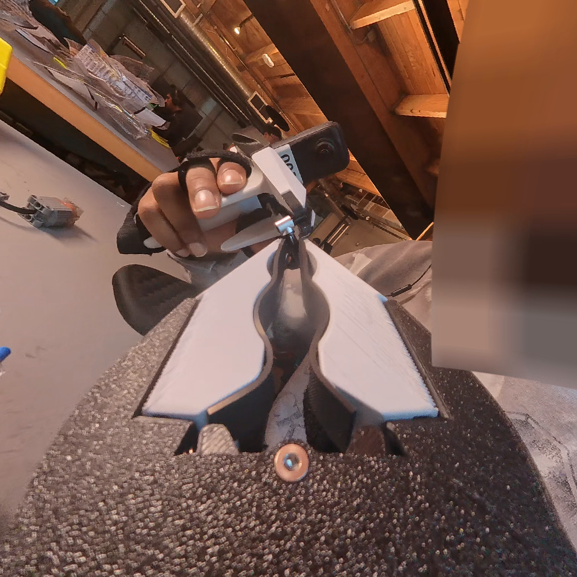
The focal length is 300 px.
The picture puts the spot at (x=403, y=53) at a depth of 339.8 cm.
As far as I can tell, the spot at (x=392, y=308) is 9.3 cm from the camera.
Measured from the camera, the spot at (x=329, y=71) is 367.5 cm away.
Of the spot at (x=72, y=265) and the spot at (x=132, y=220), the one nearer the lens is the spot at (x=132, y=220).
The straight-line distance between the spot at (x=392, y=308) and the spot at (x=120, y=221) is 50.2 cm.
Depth comparison of the spot at (x=120, y=221) and the spot at (x=50, y=206): the farther is the spot at (x=120, y=221).
The distance from the spot at (x=329, y=71) to the spot at (x=50, y=206) is 440.0 cm.
